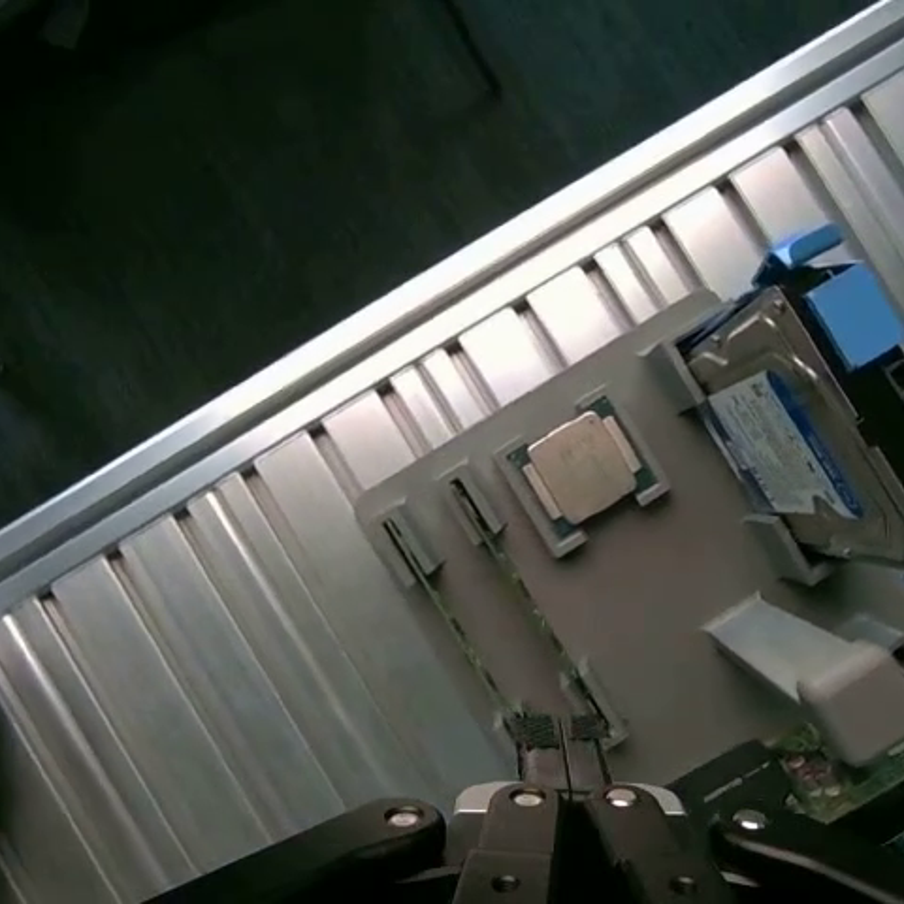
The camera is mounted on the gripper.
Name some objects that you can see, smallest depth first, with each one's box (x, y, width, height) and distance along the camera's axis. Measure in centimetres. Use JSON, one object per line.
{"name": "light blue plastic object", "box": [753, 224, 91, 62], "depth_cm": 20.5}
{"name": "cpu processor", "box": [501, 396, 164, 160], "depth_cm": 34.6}

